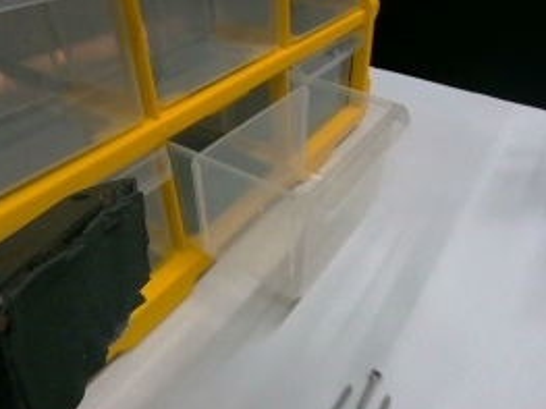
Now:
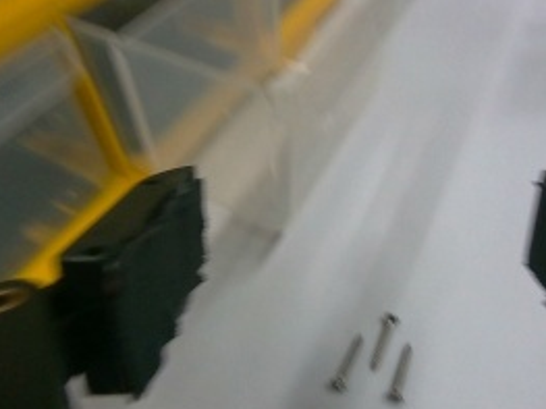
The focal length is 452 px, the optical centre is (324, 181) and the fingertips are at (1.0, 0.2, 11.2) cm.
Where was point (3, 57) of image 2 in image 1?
[128, 165]
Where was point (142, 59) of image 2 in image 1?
[210, 166]
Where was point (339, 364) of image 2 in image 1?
[331, 406]
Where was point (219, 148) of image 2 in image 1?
[253, 234]
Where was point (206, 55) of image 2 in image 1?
[250, 166]
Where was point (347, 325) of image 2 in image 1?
[341, 377]
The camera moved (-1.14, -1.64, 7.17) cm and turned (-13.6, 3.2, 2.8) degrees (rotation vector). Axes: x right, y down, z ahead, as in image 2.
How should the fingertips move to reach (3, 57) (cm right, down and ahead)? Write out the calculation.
Same point in image 1: (128, 165)
Lens distortion: small
Corrected for the turn = (128, 165) rotated by (13.6, -3.2, -2.8) degrees = (86, 64)
Shift in x = 86 - 3 = 83 px
Pixels from centre = 86 - 324 = -238 px
Depth = (focal length × move right - pixels from centre × move ahead) / shift = (452 × (-1.14) - (-238) × 7.17) / 83 = (-515.28 - (-1706.46)) / 83 = 1191.18 / 83 = 14.4 cm
Right of the camera = (x - centre x) × depth / focal length = (3 - 324) × 14.4 / 452 = -10.2 cm
Down from the camera = (y - centre y) × depth / focal length = (57 - 181) × 14.4 / 452 = -4.0 cm
From the fingertips = (right, down, depth) - fingertips = (-10.2, -4.0, 14.4) - (1.0, 0.2, 11.2) = (-11.2, -4.2, 3.2) cm
Is that point where the fingertips would close? no
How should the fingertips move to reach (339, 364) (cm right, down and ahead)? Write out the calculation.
Same point in image 1: (331, 406)
Lens distortion: small
Corrected for the turn = (331, 406) rotated by (13.6, -3.2, -2.8) degrees = (314, 284)
Shift in y = 284 - 364 = -80 px
Pixels from centre = 284 - 181 = 103 px
Depth = (focal length × move down - pixels from centre × move ahead) / shift = (452 × (-1.64) - 103 × 7.17) / (-80) = (-741.28 - 738.51) / (-80) = -1479.79 / (-80) = 18.5 cm
Right of the camera = (x - centre x) × depth / focal length = (339 - 324) × 18.5 / 452 = 0.6 cm
Down from the camera = (y - centre y) × depth / focal length = (364 - 181) × 18.5 / 452 = 7.5 cm
From the fingertips = (right, down, depth) - fingertips = (0.6, 7.5, 18.5) - (1.0, 0.2, 11.2) = (-0.4, 7.3, 7.3) cm
Is that point where the fingertips would close? no
